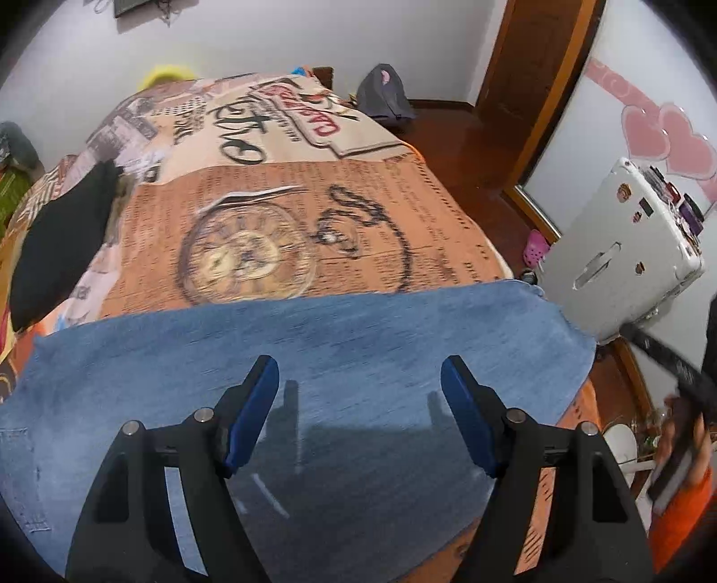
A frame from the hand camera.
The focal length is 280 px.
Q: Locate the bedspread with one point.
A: x=278, y=202
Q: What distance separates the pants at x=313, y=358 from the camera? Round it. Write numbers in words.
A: Fifteen centimetres.
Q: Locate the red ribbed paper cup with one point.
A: Red ribbed paper cup not visible.
